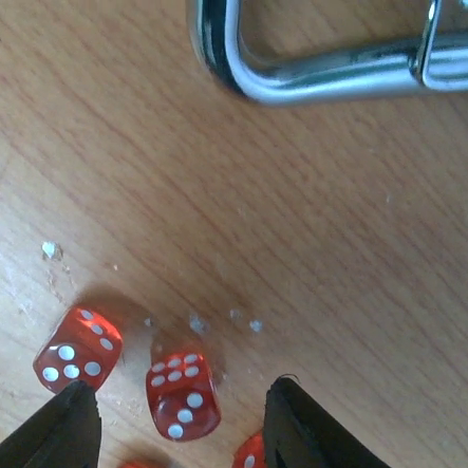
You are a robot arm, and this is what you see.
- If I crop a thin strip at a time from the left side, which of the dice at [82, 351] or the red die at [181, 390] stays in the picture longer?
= the red die
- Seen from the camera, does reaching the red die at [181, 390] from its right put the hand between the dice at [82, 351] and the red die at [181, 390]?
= no
